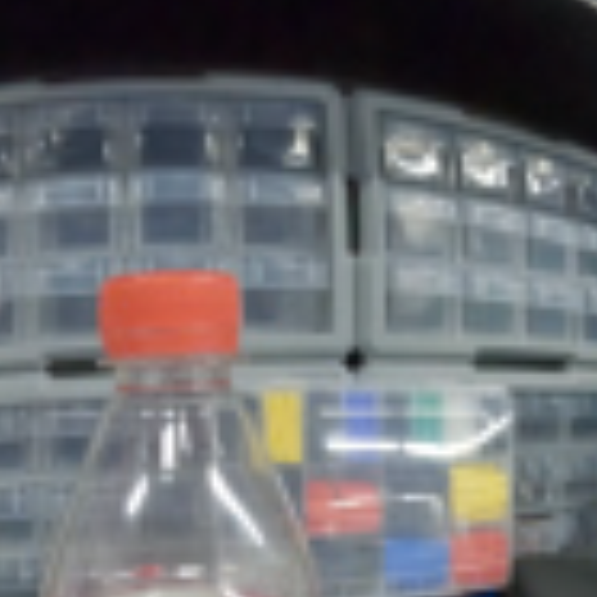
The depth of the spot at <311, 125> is thirty-five centimetres.
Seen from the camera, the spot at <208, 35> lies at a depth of thirty-nine centimetres.
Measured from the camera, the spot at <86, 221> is thirty-two centimetres away.
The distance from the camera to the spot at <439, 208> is thirty-eight centimetres.
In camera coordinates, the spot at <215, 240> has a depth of thirty-four centimetres.
